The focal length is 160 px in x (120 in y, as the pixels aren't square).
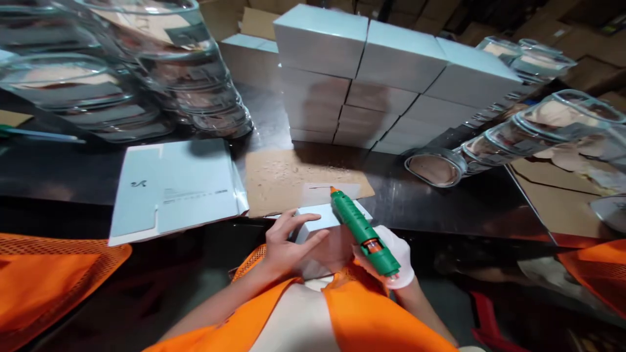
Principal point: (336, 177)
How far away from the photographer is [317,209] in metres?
0.286

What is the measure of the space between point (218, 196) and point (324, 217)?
26.1 cm

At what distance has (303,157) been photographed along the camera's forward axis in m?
0.485

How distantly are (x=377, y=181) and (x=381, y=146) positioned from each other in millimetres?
157

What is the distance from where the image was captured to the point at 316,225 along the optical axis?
25.1 cm

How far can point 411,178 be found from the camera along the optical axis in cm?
52.6

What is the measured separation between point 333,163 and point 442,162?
0.321 m

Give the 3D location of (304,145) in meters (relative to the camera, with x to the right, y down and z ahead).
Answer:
(-0.105, -0.138, 0.512)

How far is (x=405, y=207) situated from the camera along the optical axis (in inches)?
17.87

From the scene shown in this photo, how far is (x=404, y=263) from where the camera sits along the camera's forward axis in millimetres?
239

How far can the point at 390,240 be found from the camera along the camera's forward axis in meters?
0.251

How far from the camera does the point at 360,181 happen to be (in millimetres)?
466

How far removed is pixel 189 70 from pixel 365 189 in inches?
19.46

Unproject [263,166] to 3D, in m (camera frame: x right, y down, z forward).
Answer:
(-0.210, -0.043, 0.449)

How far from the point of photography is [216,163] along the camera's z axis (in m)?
0.401

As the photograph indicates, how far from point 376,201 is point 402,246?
0.208 m

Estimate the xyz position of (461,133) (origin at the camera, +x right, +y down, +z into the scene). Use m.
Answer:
(0.672, -0.309, 0.831)

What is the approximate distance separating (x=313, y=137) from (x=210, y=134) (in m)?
0.315
